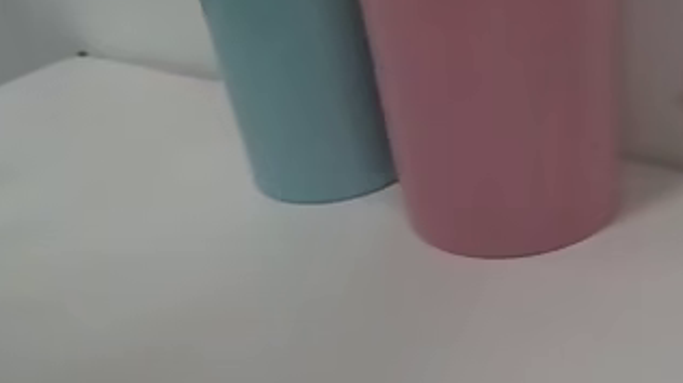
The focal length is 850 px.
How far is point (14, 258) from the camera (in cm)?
66.9
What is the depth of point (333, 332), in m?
0.502
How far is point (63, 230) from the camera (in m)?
0.696
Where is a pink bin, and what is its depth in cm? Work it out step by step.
Pixel: (491, 18)
Endpoints: (379, 74), (616, 35)
Size in pixels = √((616 - 379)² + (74 - 35)²) = 240 px
Actual size ≈ 14.2 cm
Distance = focal length · actual size / size in pixels = 850 · 14.2 / 240 = 50.3 cm
